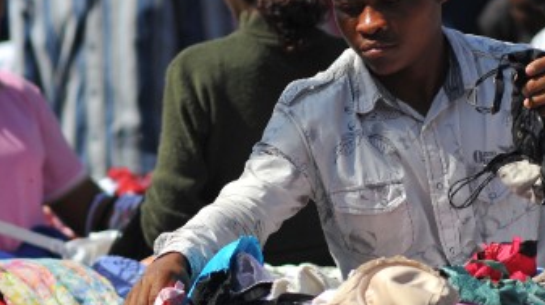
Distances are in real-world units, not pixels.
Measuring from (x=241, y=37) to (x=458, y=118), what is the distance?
171cm

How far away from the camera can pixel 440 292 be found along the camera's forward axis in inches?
276

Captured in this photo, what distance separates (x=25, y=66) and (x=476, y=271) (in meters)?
7.98

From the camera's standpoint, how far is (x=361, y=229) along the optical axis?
836 centimetres

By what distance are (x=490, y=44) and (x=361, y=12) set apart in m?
0.47

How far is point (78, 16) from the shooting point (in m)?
15.3

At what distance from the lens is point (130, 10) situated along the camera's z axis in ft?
49.6

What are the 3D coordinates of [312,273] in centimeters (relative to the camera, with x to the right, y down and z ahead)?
(10, 30, 816)

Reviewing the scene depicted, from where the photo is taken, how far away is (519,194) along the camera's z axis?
8171mm

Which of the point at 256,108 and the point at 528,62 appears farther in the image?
the point at 256,108

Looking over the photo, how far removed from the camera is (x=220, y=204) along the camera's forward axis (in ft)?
26.8

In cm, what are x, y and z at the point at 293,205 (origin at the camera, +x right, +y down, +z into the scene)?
(5, 14, 833)

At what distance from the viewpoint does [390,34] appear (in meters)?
8.13

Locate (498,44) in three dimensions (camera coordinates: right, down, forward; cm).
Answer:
(59, -28, 853)

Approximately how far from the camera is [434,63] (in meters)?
8.36

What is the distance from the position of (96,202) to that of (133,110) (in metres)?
3.42

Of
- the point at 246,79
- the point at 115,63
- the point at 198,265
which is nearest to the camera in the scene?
the point at 198,265

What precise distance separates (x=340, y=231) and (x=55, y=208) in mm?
3352

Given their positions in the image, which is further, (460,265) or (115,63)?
(115,63)

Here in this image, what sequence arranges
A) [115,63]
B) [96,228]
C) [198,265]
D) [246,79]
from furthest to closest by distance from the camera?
[115,63] > [96,228] > [246,79] > [198,265]

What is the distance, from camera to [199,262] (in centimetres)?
791

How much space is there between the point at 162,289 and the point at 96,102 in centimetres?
757

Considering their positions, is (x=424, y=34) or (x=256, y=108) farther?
(x=256, y=108)
